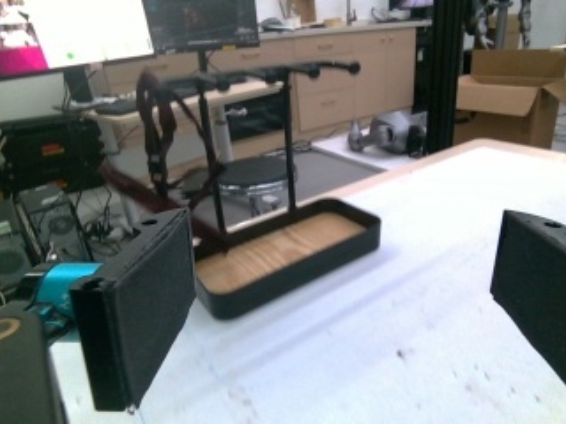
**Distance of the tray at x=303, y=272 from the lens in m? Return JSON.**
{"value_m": 0.36}

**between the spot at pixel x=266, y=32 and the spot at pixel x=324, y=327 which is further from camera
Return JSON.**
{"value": "spot at pixel x=266, y=32"}

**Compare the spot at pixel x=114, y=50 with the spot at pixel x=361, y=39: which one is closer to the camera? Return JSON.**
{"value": "spot at pixel x=114, y=50"}

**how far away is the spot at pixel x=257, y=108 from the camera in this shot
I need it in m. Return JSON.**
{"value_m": 2.83}

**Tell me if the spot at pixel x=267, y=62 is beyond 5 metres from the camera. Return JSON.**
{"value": false}

